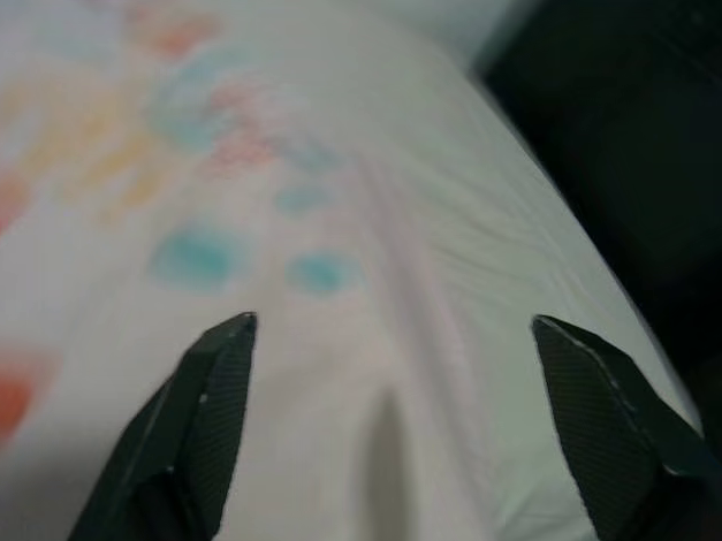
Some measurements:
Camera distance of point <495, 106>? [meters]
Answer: 0.84 meters.
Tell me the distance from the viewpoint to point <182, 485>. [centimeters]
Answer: 7 centimeters.
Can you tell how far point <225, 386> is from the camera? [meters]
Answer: 0.09 meters.
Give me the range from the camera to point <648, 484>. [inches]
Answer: 3 inches.
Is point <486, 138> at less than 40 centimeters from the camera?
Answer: No.
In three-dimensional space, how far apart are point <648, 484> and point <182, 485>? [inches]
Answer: 3 inches.
